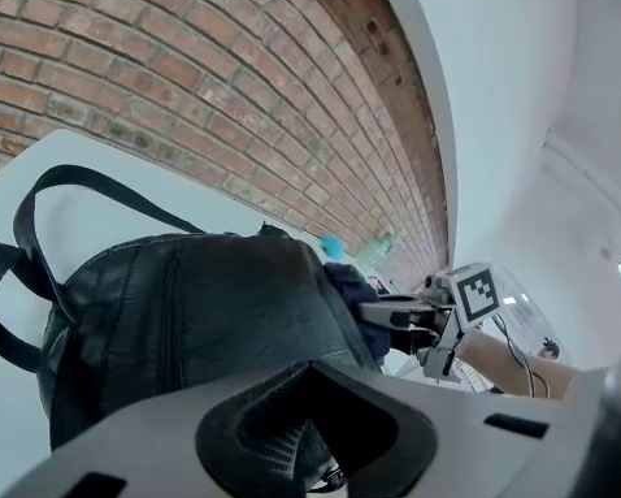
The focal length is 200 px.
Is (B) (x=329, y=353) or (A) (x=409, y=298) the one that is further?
(A) (x=409, y=298)

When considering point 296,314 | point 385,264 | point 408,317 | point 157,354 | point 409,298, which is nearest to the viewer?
point 157,354

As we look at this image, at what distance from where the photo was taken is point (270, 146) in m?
0.515

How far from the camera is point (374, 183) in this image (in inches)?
31.87

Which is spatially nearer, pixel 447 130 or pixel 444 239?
pixel 447 130

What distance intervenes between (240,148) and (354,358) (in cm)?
53.5

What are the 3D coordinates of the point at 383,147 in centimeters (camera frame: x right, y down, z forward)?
(27.6, -38.8, 68.7)

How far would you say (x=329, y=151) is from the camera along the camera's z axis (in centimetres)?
60.9

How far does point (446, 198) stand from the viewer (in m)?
1.085

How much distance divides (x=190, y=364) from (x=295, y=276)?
0.467ft

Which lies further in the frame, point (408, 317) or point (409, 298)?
point (409, 298)

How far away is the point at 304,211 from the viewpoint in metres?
0.743

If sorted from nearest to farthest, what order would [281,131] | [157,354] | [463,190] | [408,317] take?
1. [157,354]
2. [408,317]
3. [281,131]
4. [463,190]

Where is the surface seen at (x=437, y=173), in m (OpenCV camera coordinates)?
(0.688, -0.423, 0.948)

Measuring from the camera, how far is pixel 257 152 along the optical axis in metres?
0.511

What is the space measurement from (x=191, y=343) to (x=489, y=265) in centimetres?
32.7

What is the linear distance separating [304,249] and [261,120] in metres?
0.387

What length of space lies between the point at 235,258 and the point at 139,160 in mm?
405

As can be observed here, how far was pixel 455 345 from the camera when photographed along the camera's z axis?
19.1 cm

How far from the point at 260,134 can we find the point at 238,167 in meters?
0.106

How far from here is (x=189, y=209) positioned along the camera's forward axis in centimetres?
37.4

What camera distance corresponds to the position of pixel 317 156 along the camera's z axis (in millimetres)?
604

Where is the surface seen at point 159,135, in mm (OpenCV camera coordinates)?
(-345, -271, 358)
